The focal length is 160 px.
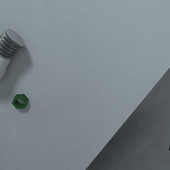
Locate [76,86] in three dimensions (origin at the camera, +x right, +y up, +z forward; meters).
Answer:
(-0.012, -0.002, 0.235)

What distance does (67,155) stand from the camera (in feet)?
0.938

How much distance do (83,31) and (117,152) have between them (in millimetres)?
770

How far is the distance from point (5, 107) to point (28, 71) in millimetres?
71

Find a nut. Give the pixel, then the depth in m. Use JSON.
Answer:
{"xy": [19, 104], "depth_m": 0.238}

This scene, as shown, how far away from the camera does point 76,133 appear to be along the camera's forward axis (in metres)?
0.268

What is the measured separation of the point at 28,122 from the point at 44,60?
10.5 cm

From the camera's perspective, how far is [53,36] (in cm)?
20.7

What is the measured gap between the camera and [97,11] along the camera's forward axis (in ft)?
0.648

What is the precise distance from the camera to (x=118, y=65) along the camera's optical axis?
225mm

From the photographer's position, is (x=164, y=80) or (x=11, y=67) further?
(x=164, y=80)

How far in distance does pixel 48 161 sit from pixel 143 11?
28.0 cm

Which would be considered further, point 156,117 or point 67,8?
point 156,117

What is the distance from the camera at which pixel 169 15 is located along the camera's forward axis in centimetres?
20.2

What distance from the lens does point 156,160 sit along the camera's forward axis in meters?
0.608

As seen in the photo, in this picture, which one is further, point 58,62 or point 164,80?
point 164,80

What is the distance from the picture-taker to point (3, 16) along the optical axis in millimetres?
196

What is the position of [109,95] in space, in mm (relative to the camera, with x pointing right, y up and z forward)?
(37, -16, 243)
